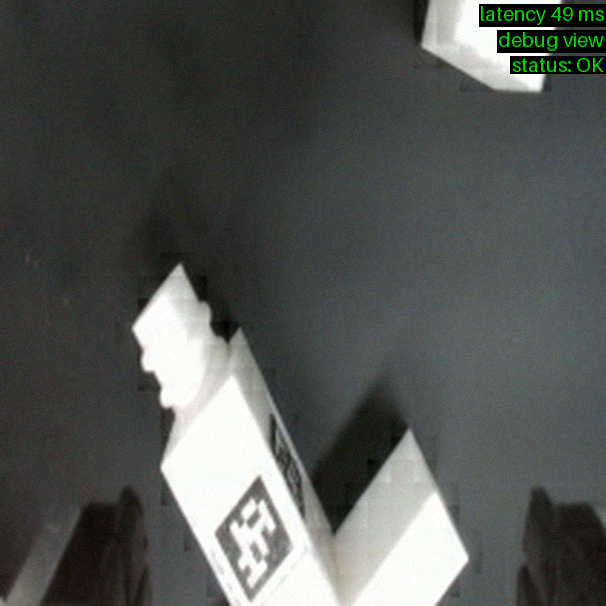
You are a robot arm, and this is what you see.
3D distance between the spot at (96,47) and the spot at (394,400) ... 5 inches
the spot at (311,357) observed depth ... 7 inches
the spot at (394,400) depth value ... 7 inches
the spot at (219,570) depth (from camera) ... 6 inches
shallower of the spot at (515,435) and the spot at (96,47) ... the spot at (96,47)
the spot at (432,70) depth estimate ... 7 inches
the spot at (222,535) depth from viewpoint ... 6 inches
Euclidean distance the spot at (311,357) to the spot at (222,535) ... 2 inches
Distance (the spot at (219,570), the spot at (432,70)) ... 5 inches
